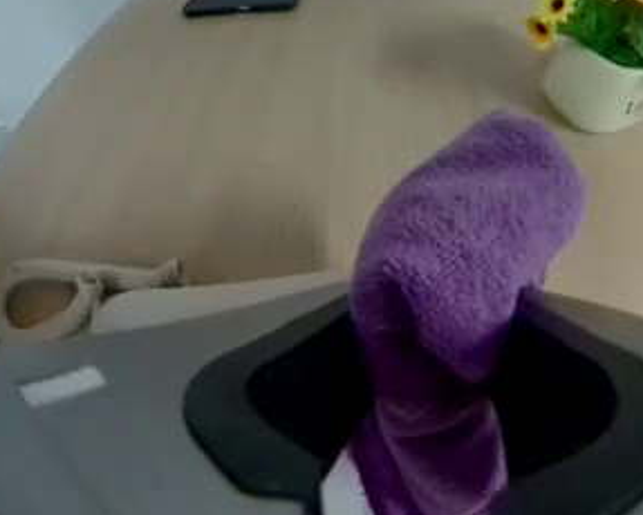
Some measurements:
pixel <189, 135> z-depth ... 12.1 inches
the cloth at <455, 281> depth estimate ... 3.0 inches
the telephone at <243, 1> depth value ... 15.4 inches
nearest to cam (pixel <207, 117>|pixel <388, 178>) ... pixel <388, 178>
measured depth of pixel <252, 178> ... 11.0 inches
